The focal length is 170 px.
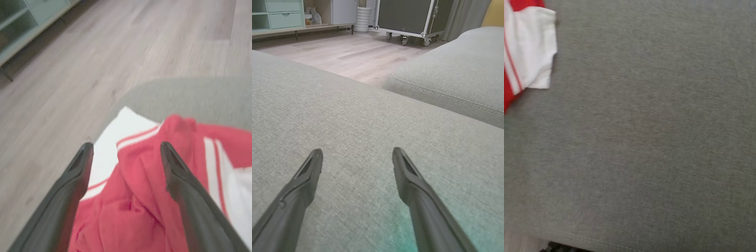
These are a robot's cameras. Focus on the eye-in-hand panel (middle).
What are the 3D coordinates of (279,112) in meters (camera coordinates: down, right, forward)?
(-0.015, -0.104, 0.173)

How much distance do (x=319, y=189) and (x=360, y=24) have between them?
331.1 cm

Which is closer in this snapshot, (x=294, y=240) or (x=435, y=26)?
(x=294, y=240)

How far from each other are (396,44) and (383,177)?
2601 millimetres

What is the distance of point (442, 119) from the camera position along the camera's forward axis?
21.6 centimetres

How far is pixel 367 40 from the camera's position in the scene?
249.7 cm

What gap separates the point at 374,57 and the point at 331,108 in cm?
179.9

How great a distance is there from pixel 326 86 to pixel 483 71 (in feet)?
1.313

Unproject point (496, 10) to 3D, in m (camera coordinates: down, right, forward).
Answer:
(-1.264, 1.286, 2.090)

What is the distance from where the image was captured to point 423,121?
0.666 feet

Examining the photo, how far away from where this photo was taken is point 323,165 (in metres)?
0.123

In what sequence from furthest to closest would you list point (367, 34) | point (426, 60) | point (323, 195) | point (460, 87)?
point (367, 34) → point (426, 60) → point (460, 87) → point (323, 195)

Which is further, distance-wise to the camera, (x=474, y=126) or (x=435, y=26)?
(x=435, y=26)

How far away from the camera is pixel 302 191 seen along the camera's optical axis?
0.232ft

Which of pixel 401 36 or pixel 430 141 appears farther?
pixel 401 36

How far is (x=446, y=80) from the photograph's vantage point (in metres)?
0.428

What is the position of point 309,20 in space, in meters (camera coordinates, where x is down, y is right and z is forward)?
(-1.392, -0.898, 2.269)

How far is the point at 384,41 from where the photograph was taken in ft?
8.361

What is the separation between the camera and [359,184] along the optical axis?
0.375 ft

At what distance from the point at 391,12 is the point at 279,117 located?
2601 mm

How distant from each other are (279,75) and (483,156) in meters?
0.295

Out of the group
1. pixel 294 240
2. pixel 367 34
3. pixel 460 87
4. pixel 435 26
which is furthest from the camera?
pixel 367 34

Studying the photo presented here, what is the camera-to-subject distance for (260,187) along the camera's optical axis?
0.101 metres
